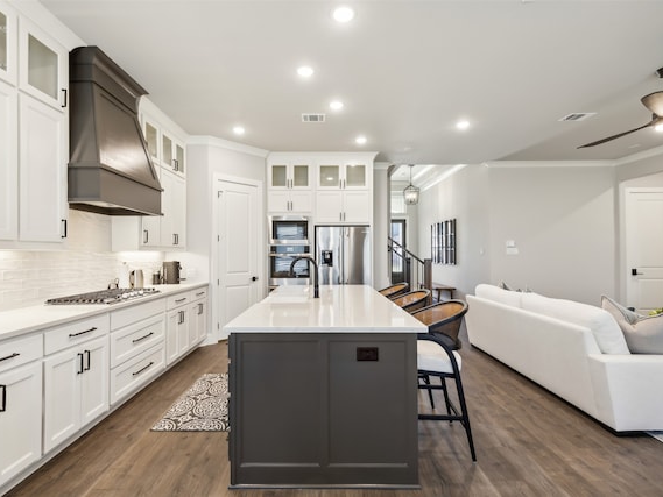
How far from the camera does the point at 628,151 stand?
5.85 metres

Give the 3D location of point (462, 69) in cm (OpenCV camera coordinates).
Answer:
(109, -151, 301)

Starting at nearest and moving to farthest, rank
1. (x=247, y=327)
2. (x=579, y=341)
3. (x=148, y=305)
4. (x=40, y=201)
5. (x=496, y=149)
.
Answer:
(x=247, y=327)
(x=40, y=201)
(x=579, y=341)
(x=148, y=305)
(x=496, y=149)

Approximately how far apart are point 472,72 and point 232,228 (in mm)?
3428

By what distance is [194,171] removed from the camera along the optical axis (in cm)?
473

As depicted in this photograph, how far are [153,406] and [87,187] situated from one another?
5.95 ft

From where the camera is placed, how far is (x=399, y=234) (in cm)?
1144

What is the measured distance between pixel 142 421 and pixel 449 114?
418 centimetres

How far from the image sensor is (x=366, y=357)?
1.86m

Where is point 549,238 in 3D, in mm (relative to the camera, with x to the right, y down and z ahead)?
(3869, -187, 6419)

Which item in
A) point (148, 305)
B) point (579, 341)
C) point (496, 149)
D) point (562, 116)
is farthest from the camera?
point (496, 149)

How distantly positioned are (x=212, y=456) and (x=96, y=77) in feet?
9.26

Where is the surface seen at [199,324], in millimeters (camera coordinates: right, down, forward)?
(-1641, 941, 4339)

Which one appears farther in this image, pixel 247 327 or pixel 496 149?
pixel 496 149

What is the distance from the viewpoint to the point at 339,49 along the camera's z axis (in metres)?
2.68

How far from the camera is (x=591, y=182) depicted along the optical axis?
6.45 m

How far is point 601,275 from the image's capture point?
21.0ft

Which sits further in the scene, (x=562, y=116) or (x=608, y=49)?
(x=562, y=116)

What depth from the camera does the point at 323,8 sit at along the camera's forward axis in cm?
224

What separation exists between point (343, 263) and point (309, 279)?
57cm

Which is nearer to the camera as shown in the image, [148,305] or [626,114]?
[148,305]

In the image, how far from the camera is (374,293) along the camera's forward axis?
3.19 meters

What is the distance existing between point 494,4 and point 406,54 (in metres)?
0.69
